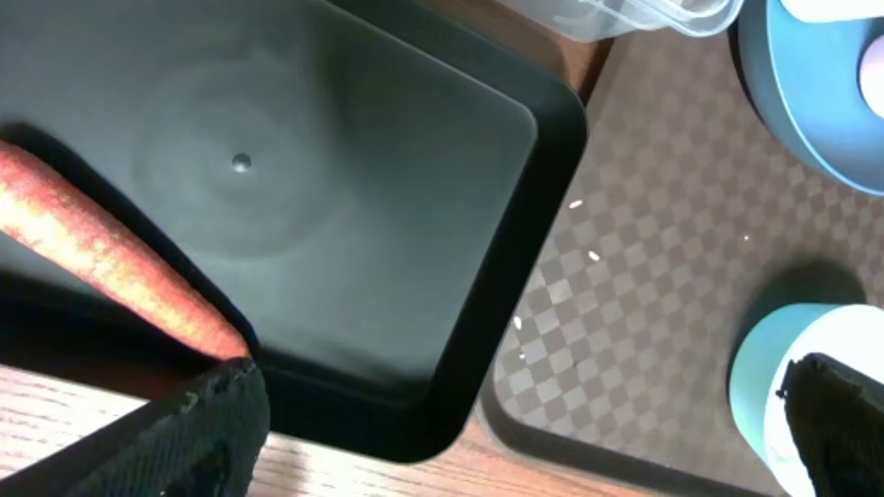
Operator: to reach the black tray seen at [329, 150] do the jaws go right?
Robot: no
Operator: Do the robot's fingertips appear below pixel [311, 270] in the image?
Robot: yes
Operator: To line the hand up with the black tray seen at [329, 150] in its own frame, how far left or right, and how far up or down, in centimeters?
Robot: left by 9.0 centimeters and down by 2.7 centimeters
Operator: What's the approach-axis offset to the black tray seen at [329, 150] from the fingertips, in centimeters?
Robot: about 17.2 centimeters
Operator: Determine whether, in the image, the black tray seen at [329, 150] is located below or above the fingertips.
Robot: above
